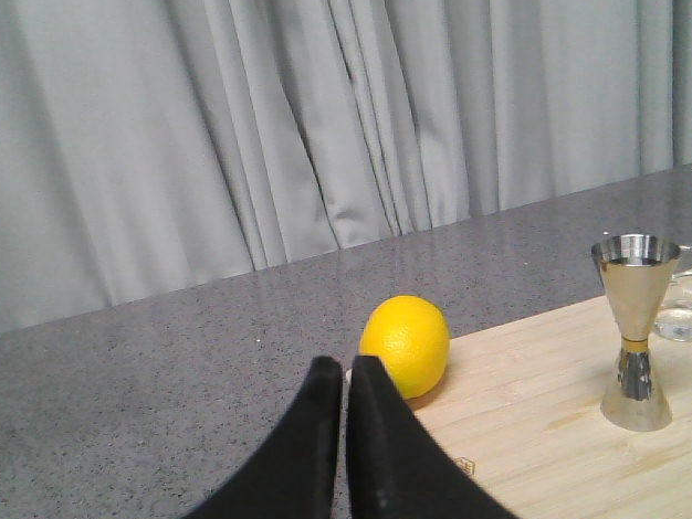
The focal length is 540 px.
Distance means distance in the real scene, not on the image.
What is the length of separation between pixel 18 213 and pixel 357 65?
1.484 feet

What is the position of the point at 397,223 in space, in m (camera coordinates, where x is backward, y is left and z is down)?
(-0.787, -0.075, -0.052)

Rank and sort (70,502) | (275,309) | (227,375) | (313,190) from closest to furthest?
(70,502)
(227,375)
(275,309)
(313,190)

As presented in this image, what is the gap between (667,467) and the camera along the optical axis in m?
0.316

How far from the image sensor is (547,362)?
1.385 ft

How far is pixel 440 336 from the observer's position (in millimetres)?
396

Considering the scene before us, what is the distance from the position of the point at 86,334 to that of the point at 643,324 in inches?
23.15

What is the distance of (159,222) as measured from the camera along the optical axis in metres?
0.710

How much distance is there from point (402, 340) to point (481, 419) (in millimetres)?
74

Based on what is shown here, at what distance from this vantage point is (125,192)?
0.703m

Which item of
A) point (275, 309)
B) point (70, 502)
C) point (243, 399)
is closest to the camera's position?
point (70, 502)

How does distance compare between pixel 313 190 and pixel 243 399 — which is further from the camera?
pixel 313 190

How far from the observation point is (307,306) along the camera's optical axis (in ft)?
2.061

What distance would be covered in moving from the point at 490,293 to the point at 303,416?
52.1 cm

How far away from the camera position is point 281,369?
515 mm

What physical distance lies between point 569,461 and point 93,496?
0.325 metres

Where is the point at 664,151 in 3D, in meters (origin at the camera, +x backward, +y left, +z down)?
(-0.862, -0.503, -0.170)

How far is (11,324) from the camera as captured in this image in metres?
0.701

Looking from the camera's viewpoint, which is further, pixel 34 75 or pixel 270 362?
pixel 34 75

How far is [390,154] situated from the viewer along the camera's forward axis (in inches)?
28.98

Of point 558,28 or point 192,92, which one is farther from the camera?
point 558,28

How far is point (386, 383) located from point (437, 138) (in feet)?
2.299

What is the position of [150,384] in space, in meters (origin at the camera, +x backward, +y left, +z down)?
(-0.529, 0.186, 0.119)
